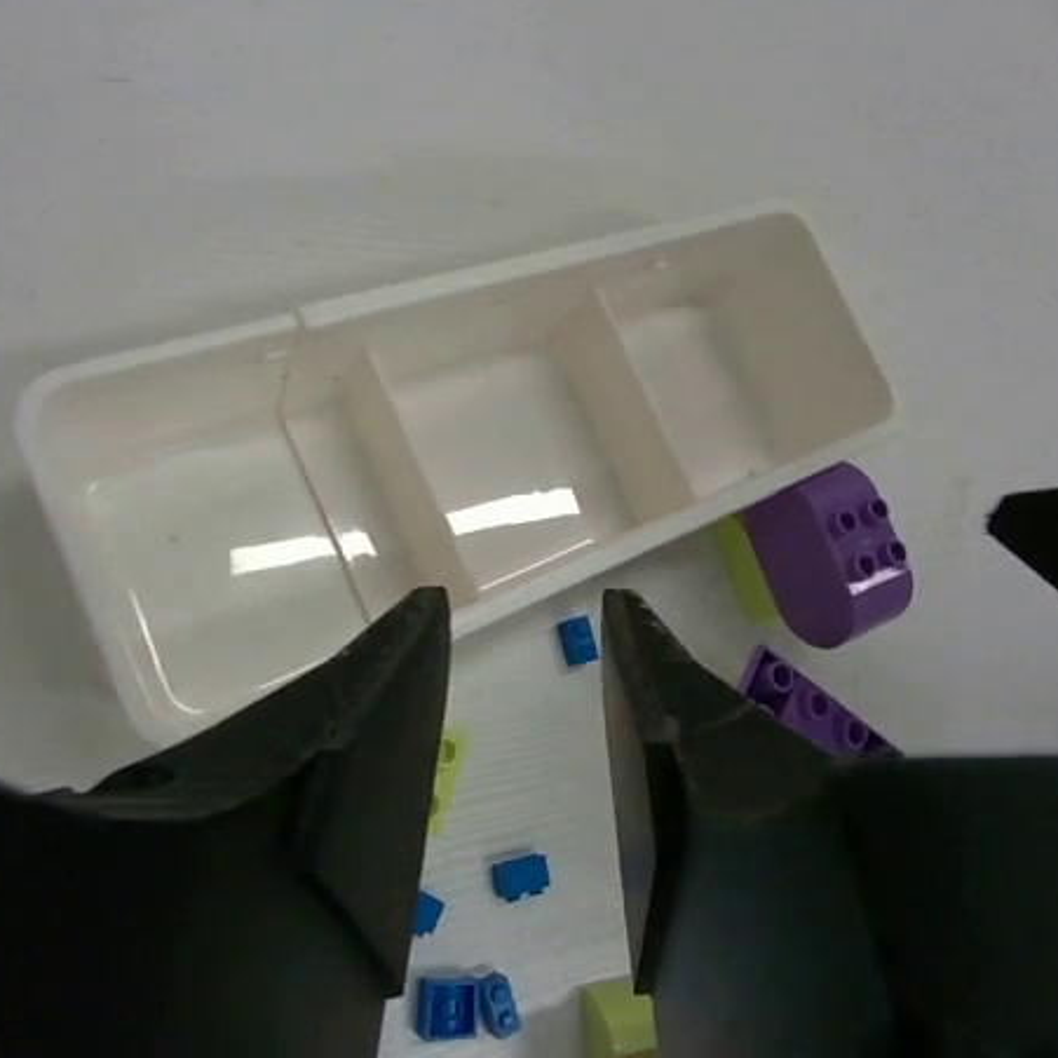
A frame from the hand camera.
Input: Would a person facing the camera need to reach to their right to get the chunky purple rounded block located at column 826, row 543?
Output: no
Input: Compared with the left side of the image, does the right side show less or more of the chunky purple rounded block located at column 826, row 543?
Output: more
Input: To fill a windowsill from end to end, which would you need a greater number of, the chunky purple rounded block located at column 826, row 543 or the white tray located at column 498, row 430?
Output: the chunky purple rounded block
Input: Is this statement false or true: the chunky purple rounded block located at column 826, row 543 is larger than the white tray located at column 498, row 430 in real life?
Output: false
